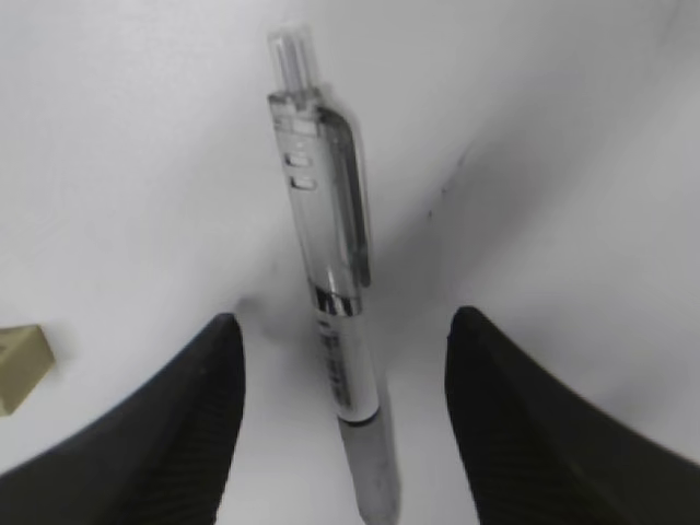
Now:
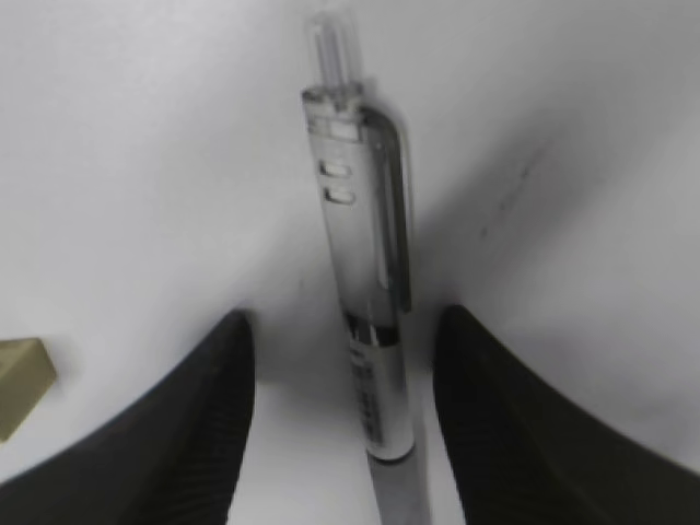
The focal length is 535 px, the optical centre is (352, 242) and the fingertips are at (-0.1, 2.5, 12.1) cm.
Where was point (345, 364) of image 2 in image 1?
[315, 334]
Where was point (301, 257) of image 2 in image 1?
[272, 240]
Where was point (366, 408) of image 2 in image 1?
[335, 374]
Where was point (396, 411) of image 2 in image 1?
[361, 376]
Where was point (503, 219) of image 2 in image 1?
[445, 202]
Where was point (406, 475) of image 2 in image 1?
[373, 436]
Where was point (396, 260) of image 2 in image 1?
[355, 239]
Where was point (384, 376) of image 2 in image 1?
[349, 344]
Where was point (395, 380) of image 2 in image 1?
[359, 347]
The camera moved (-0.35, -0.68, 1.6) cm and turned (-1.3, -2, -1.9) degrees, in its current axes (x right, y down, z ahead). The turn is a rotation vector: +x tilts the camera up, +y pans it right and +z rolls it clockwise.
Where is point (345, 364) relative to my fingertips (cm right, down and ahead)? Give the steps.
In image 1: (315, 334)
Lens distortion: small
Corrected for the turn = (315, 334) rotated by (1.3, 2, 1.9) degrees = (331, 320)
Disparity in y = 320 - 364 = -44 px
Pixels from centre = 320 - 242 = 78 px
Depth = (focal length × move down - pixels from centre × move ahead) / disparity = (535 × (-0.68) - 78 × 1.6) / (-44) = (-363.8 - 124.8) / (-44) = -488.6 / (-44) = 11.1 cm
Right of the camera = (x - centre x) × depth / focal length = (345 - 352) × 11.1 / 535 = -0.1 cm
Down from the camera = (y - centre y) × depth / focal length = (364 - 242) × 11.1 / 535 = 2.5 cm
Offset = (right, down, depth) - fingertips = (-0.1, 2.5, 11.1) - (-0.1, 2.5, 12.1) = (0.0, 0.0, -1.0) cm
Would closing now pinch that exact spot? yes
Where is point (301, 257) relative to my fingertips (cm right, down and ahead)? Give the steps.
In image 1: (272, 240)
Lens distortion: small
Corrected for the turn = (272, 240) rotated by (1.3, 2, 1.9) degrees = (291, 226)
Disparity in y = 226 - 257 = -31 px
Pixels from centre = 226 - 242 = -16 px
Depth = (focal length × move down - pixels from centre × move ahead) / disparity = (535 × (-0.68) - (-16) × 1.6) / (-31) = (-363.8 - (-25.6)) / (-31) = -338.2 / (-31) = 10.9 cm
Right of the camera = (x - centre x) × depth / focal length = (301 - 352) × 10.9 / 535 = -1.0 cm
Down from the camera = (y - centre y) × depth / focal length = (257 - 242) × 10.9 / 535 = 0.3 cm
Offset = (right, down, depth) - fingertips = (-1.0, 0.3, 10.9) - (-0.1, 2.5, 12.1) = (-0.9, -2.2, -1.2) cm
Would closing now pinch that exact spot? no
